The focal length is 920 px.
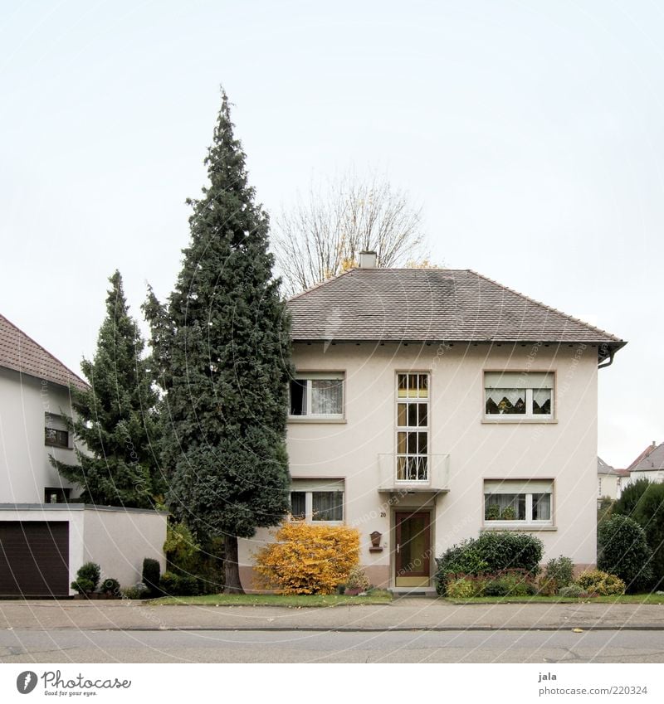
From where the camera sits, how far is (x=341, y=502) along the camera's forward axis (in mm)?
23844

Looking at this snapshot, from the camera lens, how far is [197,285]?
70.2 feet

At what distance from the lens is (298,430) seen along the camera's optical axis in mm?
23781

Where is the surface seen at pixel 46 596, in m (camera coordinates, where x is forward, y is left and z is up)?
(19.75, 6.15, -5.26)

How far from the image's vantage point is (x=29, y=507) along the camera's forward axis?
20.1 metres

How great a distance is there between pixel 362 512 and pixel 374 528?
0.53 metres

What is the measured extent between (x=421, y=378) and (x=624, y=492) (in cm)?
643

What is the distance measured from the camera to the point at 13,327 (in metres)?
28.2

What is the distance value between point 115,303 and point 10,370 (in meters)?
5.68

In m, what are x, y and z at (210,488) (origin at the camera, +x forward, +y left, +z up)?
(20.80, 2.75, -3.10)

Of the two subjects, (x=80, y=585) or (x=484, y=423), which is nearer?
(x=80, y=585)

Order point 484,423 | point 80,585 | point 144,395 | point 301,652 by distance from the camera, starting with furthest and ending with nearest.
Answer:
point 144,395 → point 484,423 → point 80,585 → point 301,652

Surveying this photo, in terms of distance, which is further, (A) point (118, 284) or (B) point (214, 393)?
(A) point (118, 284)

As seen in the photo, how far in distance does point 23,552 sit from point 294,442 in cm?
712

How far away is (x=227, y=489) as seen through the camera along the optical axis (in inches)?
821

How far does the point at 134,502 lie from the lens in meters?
28.8

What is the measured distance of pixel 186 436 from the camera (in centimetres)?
2138

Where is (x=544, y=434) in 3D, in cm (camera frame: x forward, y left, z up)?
(2403, -555, -215)

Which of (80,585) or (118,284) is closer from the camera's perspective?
(80,585)

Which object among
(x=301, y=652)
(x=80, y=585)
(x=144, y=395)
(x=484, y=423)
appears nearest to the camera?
(x=301, y=652)

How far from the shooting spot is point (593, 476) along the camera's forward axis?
24000 millimetres

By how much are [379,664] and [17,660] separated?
14.1 feet

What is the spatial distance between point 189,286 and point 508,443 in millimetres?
9188
